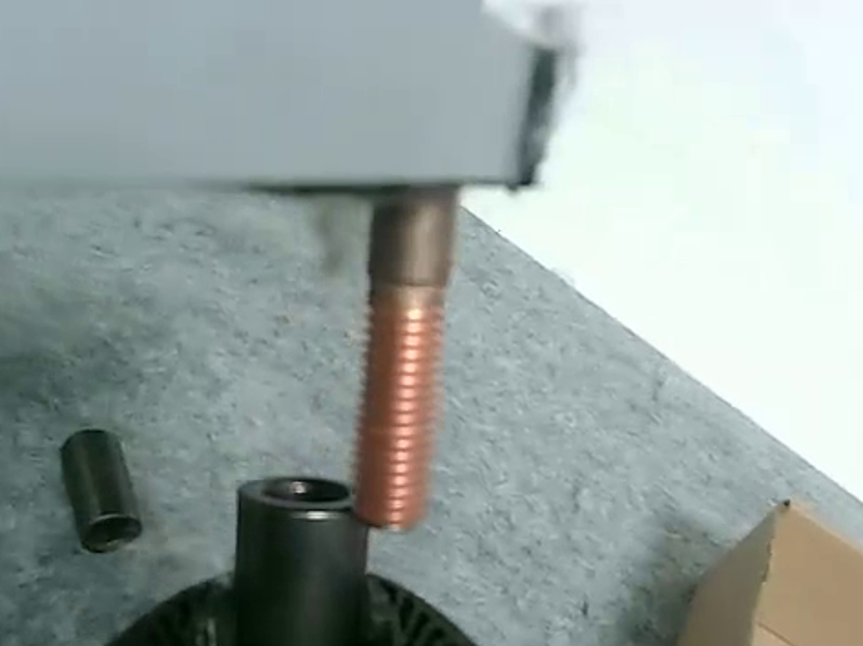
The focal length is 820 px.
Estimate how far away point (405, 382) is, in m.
0.091
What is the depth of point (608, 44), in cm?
41.9
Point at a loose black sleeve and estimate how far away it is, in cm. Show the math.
Location: (97, 489)
Endpoints: (68, 497), (130, 481)
Span in the image = √((130 - 68)² + (497 - 481)²) = 64 px
Real span ≈ 1.7 cm
Depth = focal length · real span / span in the image = 820 · 1.7 / 64 = 21.8 cm
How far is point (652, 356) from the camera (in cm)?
44.9
